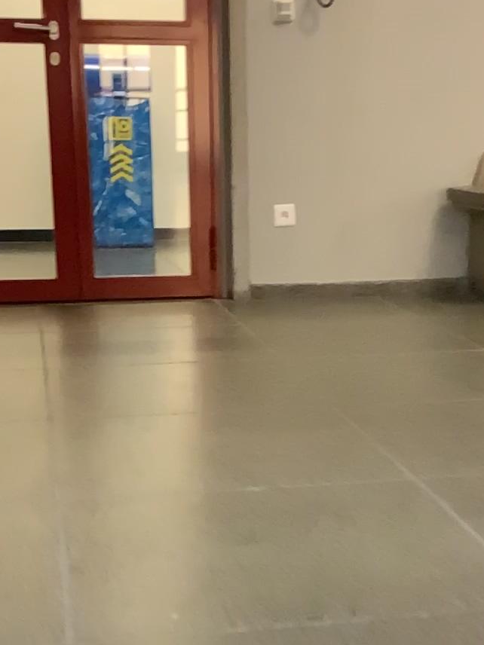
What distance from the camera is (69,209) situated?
4966mm

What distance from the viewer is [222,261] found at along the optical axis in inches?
195

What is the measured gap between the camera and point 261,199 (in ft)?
16.3

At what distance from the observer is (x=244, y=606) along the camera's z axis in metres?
1.78

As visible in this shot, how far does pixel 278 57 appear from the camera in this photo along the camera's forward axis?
16.3 feet

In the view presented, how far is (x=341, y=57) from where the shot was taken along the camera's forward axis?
4994 mm

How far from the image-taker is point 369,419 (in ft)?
9.52

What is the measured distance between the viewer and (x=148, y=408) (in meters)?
3.03

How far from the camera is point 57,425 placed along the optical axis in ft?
9.47

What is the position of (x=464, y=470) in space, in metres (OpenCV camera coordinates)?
(0.47, 0.31, 2.48)

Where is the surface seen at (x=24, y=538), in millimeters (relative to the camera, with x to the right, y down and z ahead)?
(-380, 376, 2085)

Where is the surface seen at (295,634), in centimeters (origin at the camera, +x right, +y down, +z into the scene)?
(8, 44, 167)
